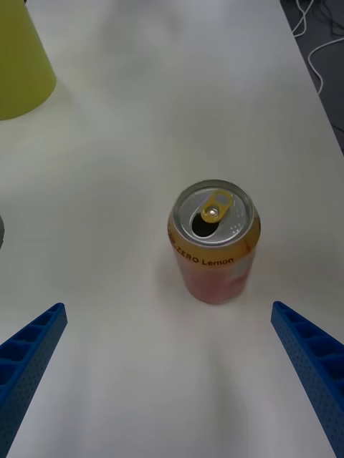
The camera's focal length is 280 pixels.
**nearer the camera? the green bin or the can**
the can

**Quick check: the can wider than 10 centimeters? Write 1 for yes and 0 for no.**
0

